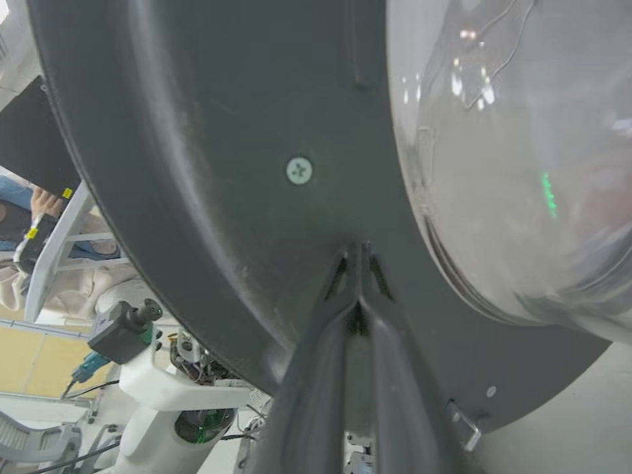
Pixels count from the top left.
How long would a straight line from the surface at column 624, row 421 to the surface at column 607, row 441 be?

3.9 cm

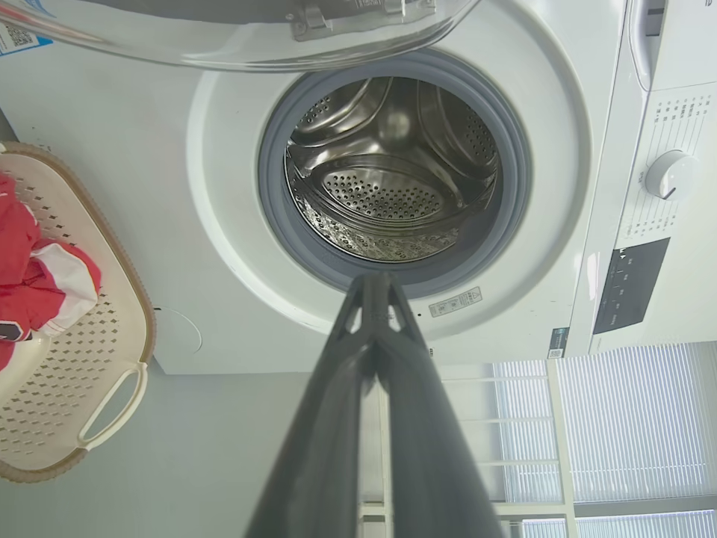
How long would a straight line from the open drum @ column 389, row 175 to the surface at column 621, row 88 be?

50.7 cm

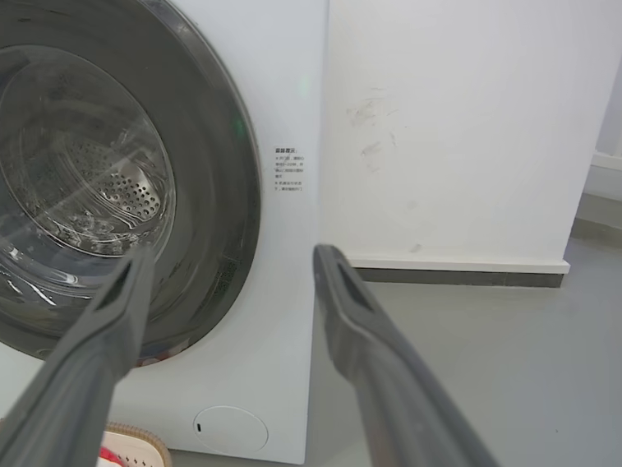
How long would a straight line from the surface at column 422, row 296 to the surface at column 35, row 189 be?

95.0 cm

